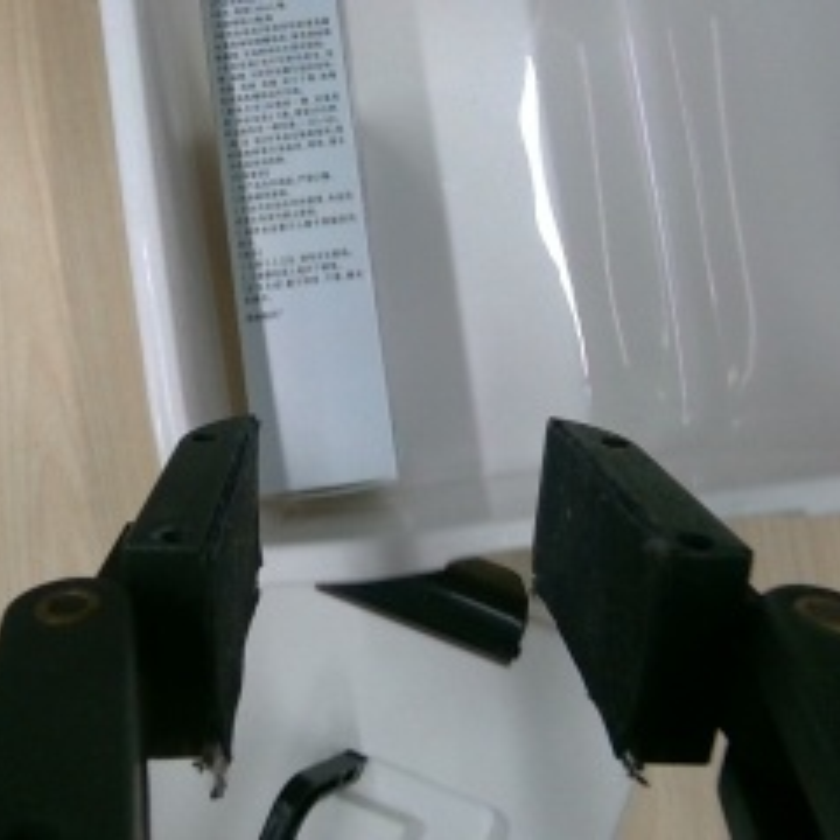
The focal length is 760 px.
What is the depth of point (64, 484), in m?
0.28
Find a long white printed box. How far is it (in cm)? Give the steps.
Pixel: (302, 246)
Opposite edges: (233, 251), (365, 234)
Apparent size = sqrt((365 - 233)^2 + (251 - 234)^2) = 133 px
Actual size ≈ 3.3 cm
Distance from the camera = focal length * actual size / apparent size = 760 * 3.3 / 133 = 18.9 cm
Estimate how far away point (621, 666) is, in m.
0.08
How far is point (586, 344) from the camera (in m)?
0.28
